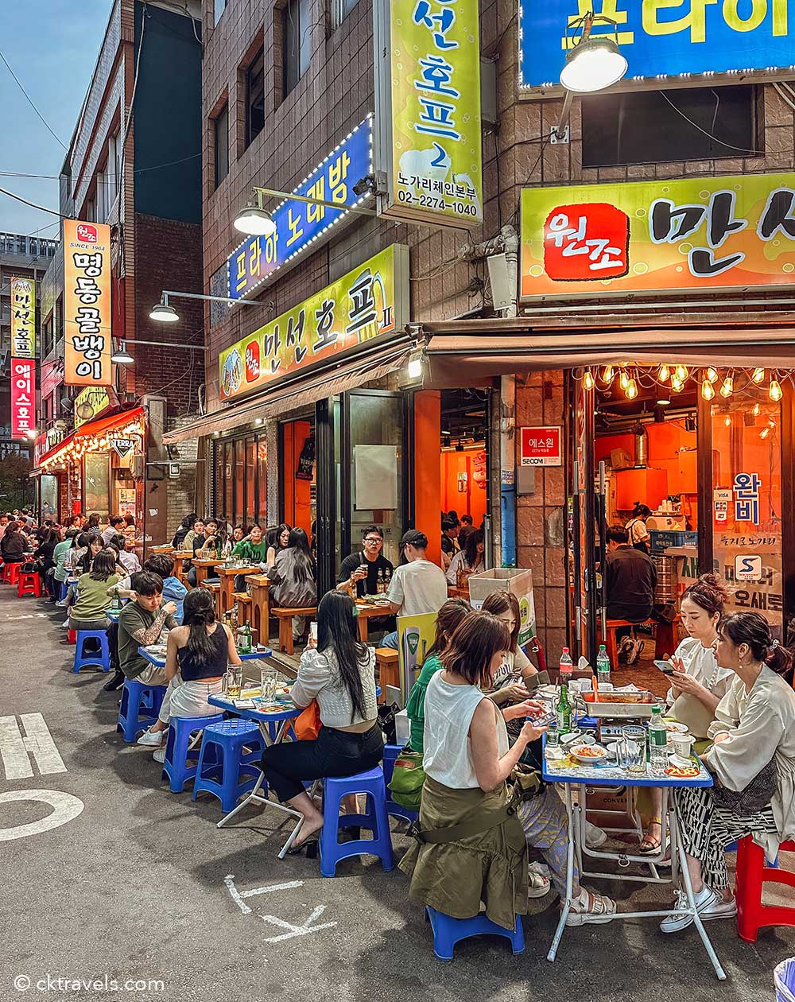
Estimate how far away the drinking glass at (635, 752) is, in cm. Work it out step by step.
Endpoints: (632, 725), (634, 773)
Physical span ≈ 26.2 cm
Span in the image = sqrt((634 - 632)^2 + (773 - 725)^2) = 48 px
Focal length ≈ 720 px
Depth = focal length * physical span / span in the image = 720 * 26.2 / 48 = 393.0 cm
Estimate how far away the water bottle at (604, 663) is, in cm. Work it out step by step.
Endpoints: (602, 644), (604, 683)
Physical span ≈ 29.8 cm
Span in the image = sqrt((604 - 602)^2 + (683 - 644)^2) = 39 px
Depth = focal length * physical span / span in the image = 720 * 29.8 / 39 = 550.2 cm
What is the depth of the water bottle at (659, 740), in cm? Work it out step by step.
Endpoints: (655, 706), (660, 775)
Physical span ≈ 38.2 cm
Span in the image = sqrt((660 - 655)^2 + (775 - 706)^2) = 69 px
Depth = focal length * physical span / span in the image = 720 * 38.2 / 69 = 398.6 cm
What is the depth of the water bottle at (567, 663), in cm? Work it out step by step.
Endpoints: (566, 647), (566, 684)
Physical span ≈ 28.2 cm
Span in the image = 684 - 647 = 37 px
Depth = focal length * physical span / span in the image = 720 * 28.2 / 37 = 548.8 cm
